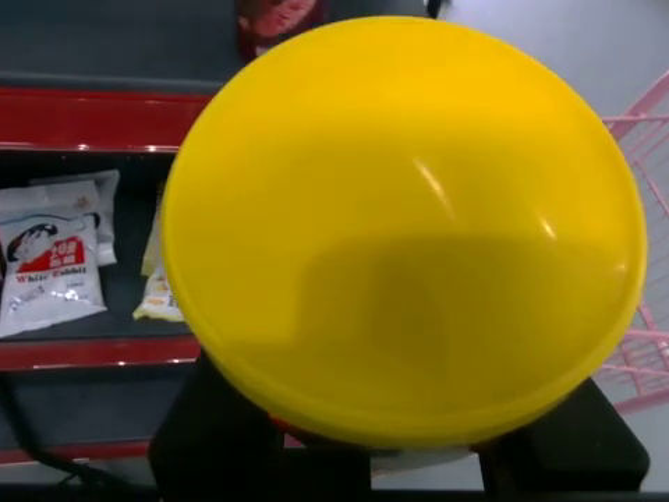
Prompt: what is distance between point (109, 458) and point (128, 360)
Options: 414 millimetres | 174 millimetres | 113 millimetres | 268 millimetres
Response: 414 millimetres

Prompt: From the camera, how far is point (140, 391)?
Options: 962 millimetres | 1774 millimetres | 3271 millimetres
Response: 962 millimetres

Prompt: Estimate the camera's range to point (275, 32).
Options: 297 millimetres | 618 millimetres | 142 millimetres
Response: 297 millimetres

